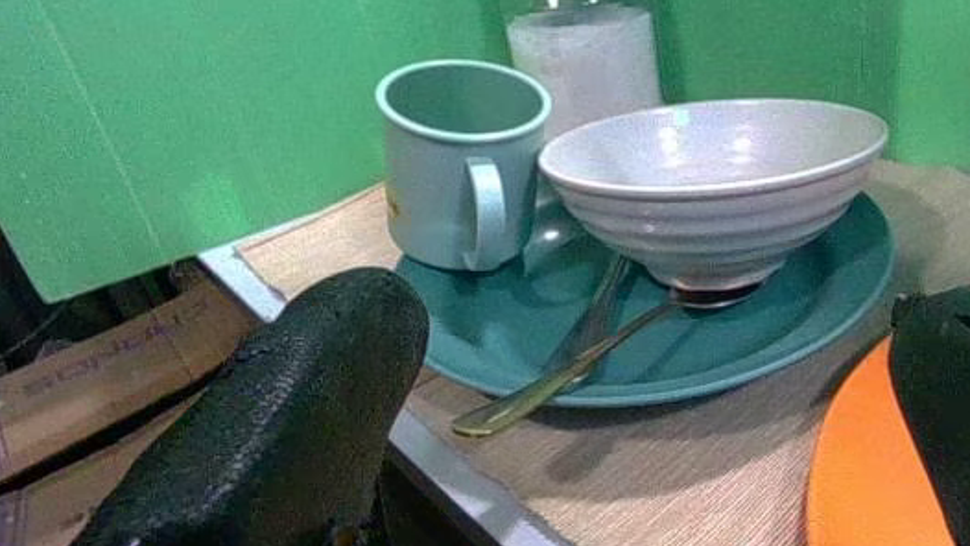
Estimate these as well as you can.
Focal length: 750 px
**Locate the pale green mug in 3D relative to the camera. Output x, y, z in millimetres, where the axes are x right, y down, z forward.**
(-57, -56, 330)

